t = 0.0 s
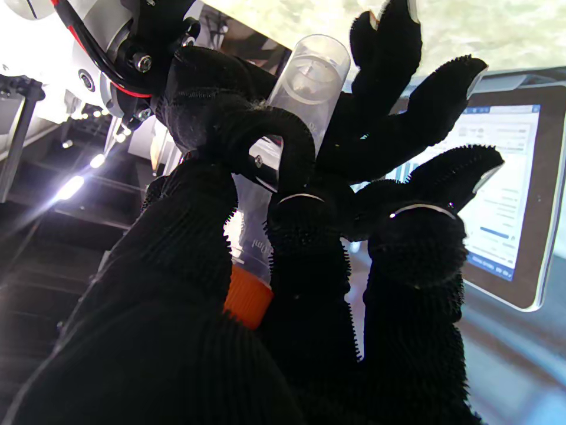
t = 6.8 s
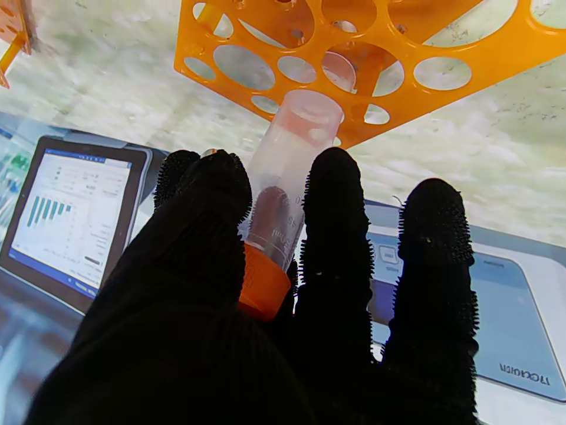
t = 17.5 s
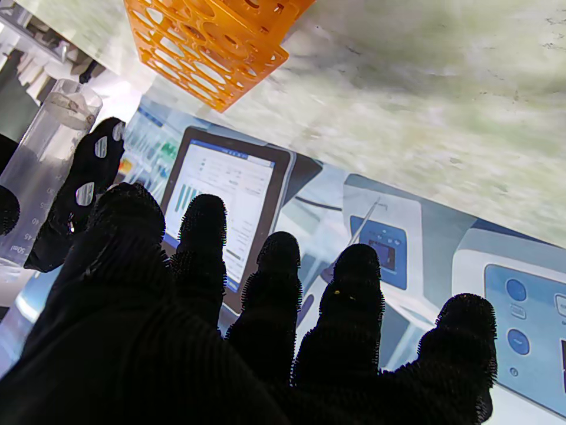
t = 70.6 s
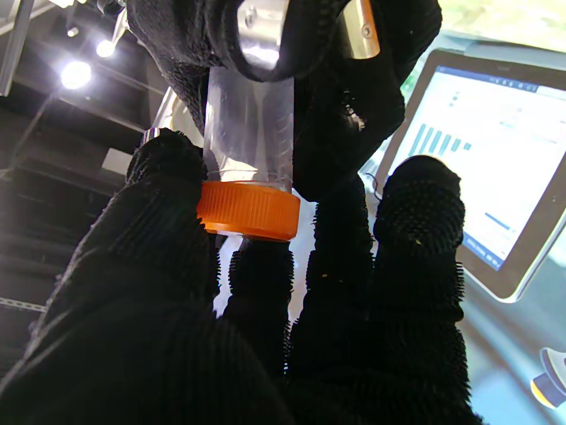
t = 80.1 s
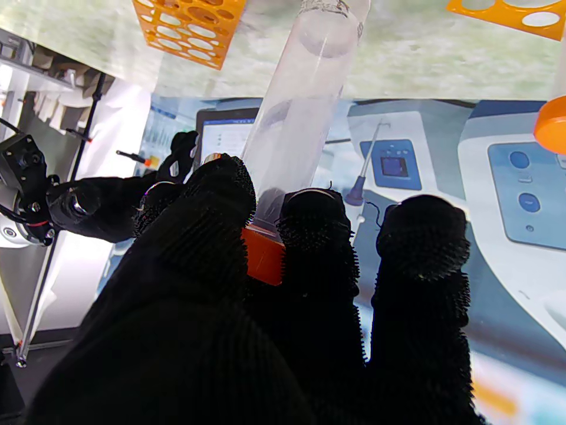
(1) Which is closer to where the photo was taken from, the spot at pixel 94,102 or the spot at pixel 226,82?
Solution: The spot at pixel 226,82.
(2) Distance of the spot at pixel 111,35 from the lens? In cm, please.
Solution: 54.7 cm.
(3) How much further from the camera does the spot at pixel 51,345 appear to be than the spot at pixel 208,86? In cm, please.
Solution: 282.1 cm.
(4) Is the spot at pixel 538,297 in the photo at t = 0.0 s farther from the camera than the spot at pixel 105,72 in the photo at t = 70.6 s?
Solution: Nope.
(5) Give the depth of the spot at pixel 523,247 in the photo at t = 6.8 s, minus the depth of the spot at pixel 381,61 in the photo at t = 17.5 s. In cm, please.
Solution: 28.6 cm.
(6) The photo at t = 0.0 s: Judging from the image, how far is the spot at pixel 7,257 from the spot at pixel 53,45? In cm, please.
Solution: 405.1 cm.
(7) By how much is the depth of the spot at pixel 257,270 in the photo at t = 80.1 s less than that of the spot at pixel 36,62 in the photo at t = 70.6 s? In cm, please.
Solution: 361.9 cm.
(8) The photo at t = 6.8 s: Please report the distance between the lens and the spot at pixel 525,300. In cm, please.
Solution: 48.5 cm.
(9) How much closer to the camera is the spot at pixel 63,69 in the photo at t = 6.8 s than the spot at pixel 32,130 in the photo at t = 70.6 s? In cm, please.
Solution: 323.7 cm.
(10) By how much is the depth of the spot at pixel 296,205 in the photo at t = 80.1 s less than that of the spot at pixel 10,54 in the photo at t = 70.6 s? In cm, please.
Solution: 82.1 cm.
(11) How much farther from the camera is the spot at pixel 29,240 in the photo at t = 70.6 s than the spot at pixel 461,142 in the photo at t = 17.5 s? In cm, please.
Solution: 225.2 cm.
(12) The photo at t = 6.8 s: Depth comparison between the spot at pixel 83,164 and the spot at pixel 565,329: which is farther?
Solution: The spot at pixel 83,164.
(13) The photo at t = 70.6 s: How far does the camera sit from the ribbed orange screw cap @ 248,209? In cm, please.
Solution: 11.0 cm.
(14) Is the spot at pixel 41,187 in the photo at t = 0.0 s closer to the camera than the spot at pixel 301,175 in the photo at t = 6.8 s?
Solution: Nope.
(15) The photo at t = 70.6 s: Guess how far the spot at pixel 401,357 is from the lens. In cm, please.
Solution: 10.0 cm.
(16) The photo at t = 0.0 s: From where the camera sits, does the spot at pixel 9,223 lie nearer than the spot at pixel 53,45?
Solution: Nope.
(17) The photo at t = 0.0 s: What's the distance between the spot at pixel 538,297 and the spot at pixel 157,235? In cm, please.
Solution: 62.7 cm.
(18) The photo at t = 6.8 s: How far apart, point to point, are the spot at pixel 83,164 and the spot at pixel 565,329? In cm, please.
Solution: 98.5 cm.
